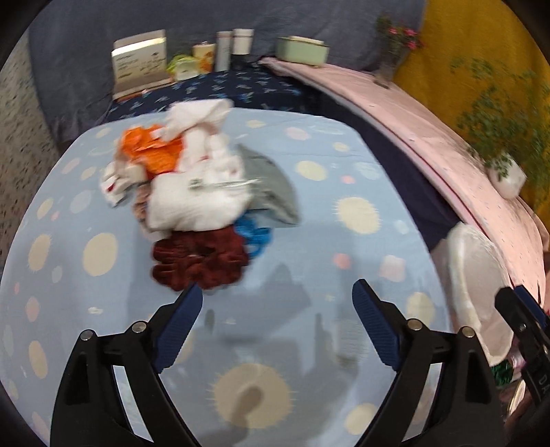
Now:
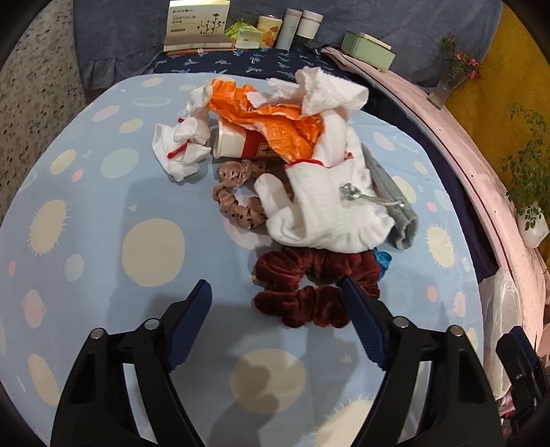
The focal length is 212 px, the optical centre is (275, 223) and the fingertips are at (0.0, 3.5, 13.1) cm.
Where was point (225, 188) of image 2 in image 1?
[139, 204]
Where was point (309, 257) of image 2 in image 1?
[187, 238]
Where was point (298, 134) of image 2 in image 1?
[169, 154]
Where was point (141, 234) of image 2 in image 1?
[93, 244]
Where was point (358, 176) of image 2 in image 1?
[214, 171]
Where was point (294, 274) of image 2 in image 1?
[173, 251]
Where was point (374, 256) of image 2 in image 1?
[234, 230]
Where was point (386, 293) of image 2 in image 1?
[268, 263]
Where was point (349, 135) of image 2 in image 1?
[210, 142]
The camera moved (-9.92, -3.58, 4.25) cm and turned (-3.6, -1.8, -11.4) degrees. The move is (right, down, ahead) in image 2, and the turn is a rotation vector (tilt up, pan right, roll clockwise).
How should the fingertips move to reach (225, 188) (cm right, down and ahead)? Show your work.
Same point in image 1: (139, 204)
Lens distortion: too large to triangulate
Estimated depth ≈ 16.3 cm
Right of the camera ≈ -4.0 cm
Down from the camera ≈ -2.7 cm
From the fingertips = (right, down, depth) - fingertips = (-4.0, -2.7, 16.3) - (0.0, 3.5, 13.1) = (-4.0, -6.2, 3.2) cm
Would the fingertips close on that exact spot? no
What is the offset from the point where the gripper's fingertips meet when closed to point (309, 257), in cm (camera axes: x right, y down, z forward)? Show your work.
Same point in image 1: (187, 238)
Lens distortion: too large to triangulate
Estimated depth ≈ 13.8 cm
Right of the camera = (x - centre x) × depth / focal length = (309 - 275) × 13.8 / 212 = 2.2 cm
Down from the camera = (y - centre y) × depth / focal length = (257 - 223) × 13.8 / 212 = 2.2 cm
From the fingertips = (right, down, depth) - fingertips = (2.2, 2.2, 13.8) - (0.0, 3.5, 13.1) = (2.2, -1.3, 0.7) cm
Would the fingertips close on that exact spot? maybe
